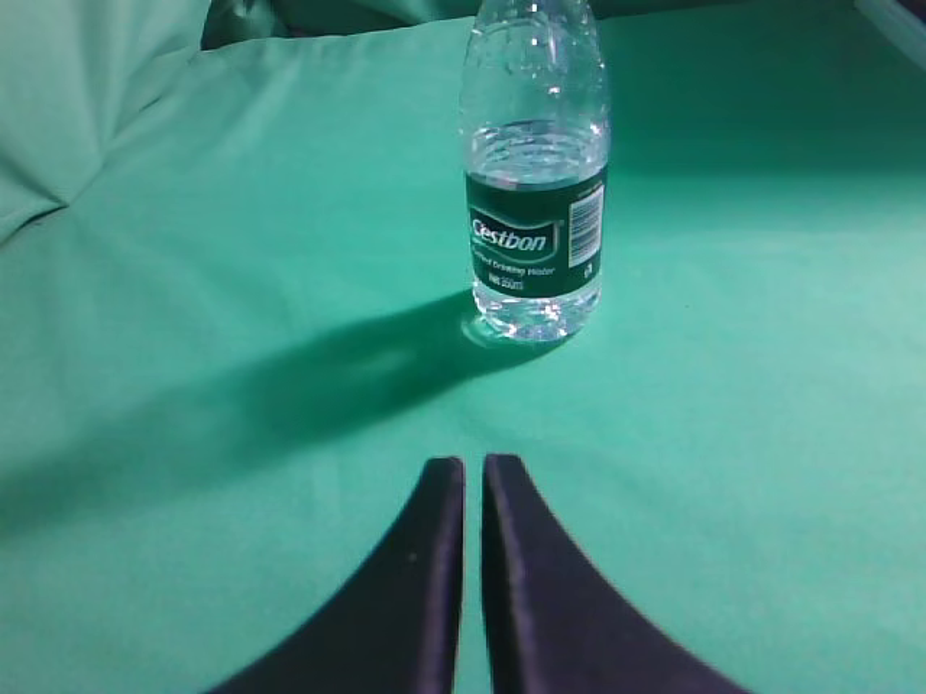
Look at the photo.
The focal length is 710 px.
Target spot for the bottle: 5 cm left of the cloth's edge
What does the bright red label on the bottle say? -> The bottle's label is dark green, not red, and it says Cestbon.
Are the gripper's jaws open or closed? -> Nearly closed
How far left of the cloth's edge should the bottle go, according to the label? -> 5 cm
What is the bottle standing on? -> A green cloth
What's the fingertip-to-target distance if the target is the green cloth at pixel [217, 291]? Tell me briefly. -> approx 303 millimeters
